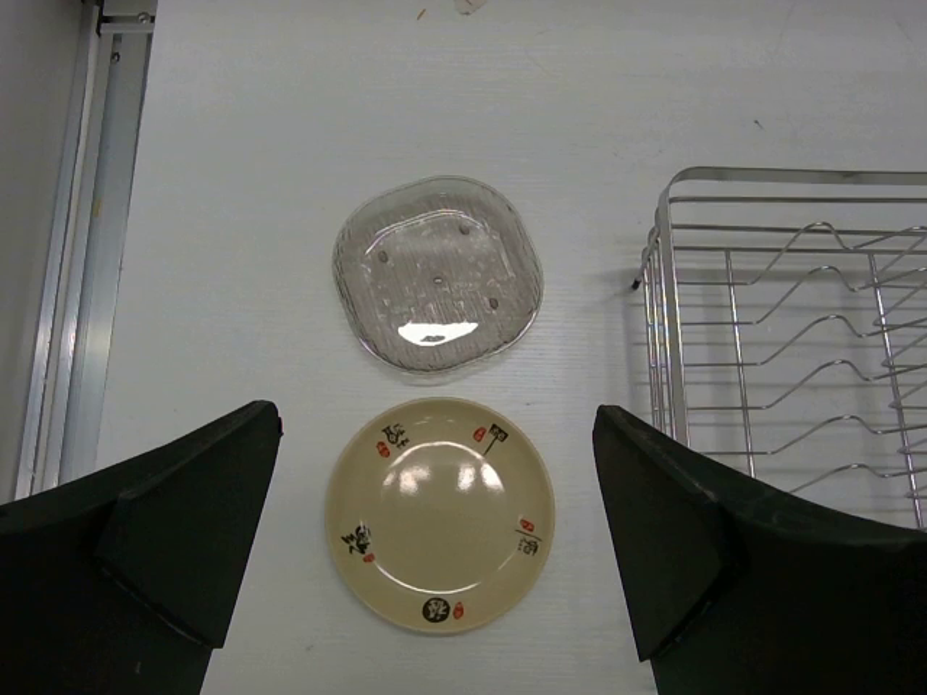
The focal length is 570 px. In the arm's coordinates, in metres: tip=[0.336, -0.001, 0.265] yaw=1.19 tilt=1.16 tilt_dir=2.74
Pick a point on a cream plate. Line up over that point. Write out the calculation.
Cream plate: at (439, 506)
Going straight down, the gripper lands at: (426, 474)
Offset right in the image ≈ 0.009 m
Offset up in the image ≈ -0.021 m
Image right, in the arm's axes = (cos(yaw), sin(yaw)) = (cos(1.19), sin(1.19)) = (0.372, 0.928)
Image up, in the arm's axes = (-sin(yaw), cos(yaw)) = (-0.928, 0.372)
Move = offset right * image right + offset up * image up = 0.009 * (0.372, 0.928) + (-0.021) * (-0.928, 0.372) = (0.023, 0.001) m
Goal = tip + move = (0.336, -0.001) + (0.023, 0.001) = (0.359, 0.000) m
Distance to move = sqrt(0.023^2 + 0.001^2) = 0.023 m
Lined up before moving (within 0.02 m)? 0.023 >= 0.02, so no
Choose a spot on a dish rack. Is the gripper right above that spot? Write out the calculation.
Dish rack: at (779, 278)
Going straight down, the gripper lands at: (426, 474)
Offset right in the image ≈ 0.270 m
Offset up in the image ≈ 0.150 m
Image right, in the arm's axes = (cos(yaw), sin(yaw)) = (cos(1.19), sin(1.19)) = (0.372, 0.928)
Image up, in the arm's axes = (-sin(yaw), cos(yaw)) = (-0.928, 0.372)
Move = offset right * image right + offset up * image up = 0.270 * (0.372, 0.928) + 0.150 * (-0.928, 0.372) = (-0.039, 0.306) m
Goal = tip + move = (0.336, -0.001) + (-0.039, 0.306) = (0.297, 0.305) m
Distance to move = sqrt((-0.039)^2 + 0.306^2) = 0.308 m
Lined up (within 0.02 m)? 0.308 >= 0.02, so no
